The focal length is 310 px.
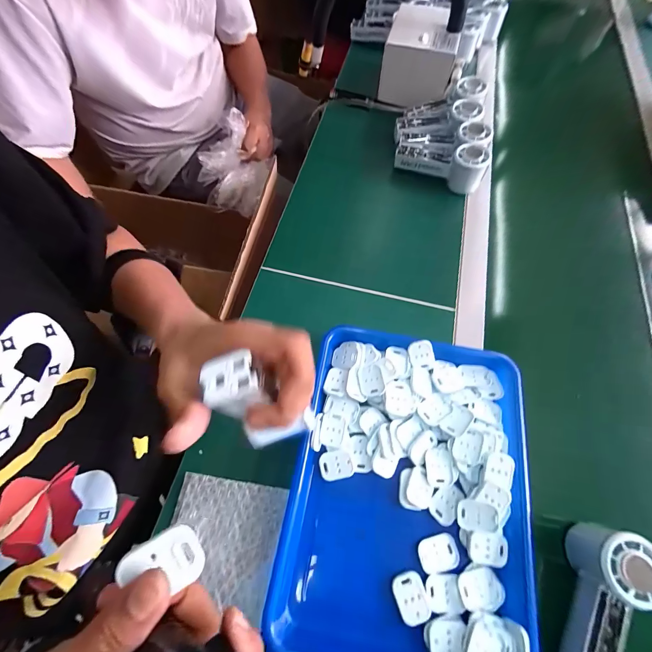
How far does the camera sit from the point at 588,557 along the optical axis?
321 millimetres

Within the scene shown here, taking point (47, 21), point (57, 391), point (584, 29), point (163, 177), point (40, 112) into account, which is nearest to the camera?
point (57, 391)

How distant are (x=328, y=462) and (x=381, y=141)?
1.971ft

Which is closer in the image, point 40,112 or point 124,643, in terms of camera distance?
point 124,643

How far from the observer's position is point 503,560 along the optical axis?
0.319 metres

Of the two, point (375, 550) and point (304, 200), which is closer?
point (375, 550)

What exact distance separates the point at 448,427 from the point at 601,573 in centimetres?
18.0

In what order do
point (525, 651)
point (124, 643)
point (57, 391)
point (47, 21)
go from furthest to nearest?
point (47, 21) → point (525, 651) → point (57, 391) → point (124, 643)

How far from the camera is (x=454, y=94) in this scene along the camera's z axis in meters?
0.575

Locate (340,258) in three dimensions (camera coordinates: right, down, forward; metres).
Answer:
(0.040, -0.189, 0.881)

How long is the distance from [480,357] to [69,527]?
0.483 meters

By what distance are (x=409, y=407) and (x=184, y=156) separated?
0.775 m

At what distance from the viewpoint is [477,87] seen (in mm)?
558

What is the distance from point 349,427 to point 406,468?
0.258 ft

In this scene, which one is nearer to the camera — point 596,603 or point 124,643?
point 124,643

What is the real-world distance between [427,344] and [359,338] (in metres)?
0.086

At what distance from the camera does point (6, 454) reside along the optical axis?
0.738ft

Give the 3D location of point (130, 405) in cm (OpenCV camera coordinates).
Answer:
(-24.7, 10.0, 39.7)

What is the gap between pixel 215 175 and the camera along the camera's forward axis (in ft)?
2.271

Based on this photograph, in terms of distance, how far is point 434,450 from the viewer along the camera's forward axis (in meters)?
0.364

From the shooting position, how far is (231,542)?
0.336 meters

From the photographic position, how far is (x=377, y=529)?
0.335 m

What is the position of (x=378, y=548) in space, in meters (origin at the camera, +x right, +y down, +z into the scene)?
(0.055, 0.233, 0.328)
